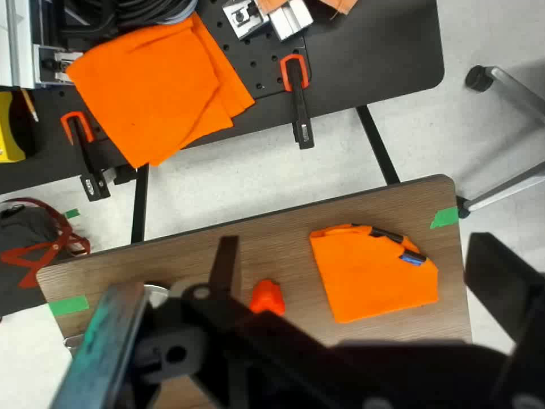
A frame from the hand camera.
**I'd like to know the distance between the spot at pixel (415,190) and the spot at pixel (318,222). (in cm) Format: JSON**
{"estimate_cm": 14.0}

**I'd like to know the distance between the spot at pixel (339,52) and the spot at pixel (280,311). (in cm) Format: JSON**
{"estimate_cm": 35.6}

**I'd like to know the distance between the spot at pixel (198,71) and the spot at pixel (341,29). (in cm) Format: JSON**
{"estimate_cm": 19.0}

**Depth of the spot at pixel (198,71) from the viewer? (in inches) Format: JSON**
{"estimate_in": 21.1}

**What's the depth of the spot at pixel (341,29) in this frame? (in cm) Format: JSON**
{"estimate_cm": 52.9}

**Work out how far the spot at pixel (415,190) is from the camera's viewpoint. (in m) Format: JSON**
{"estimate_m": 0.563}

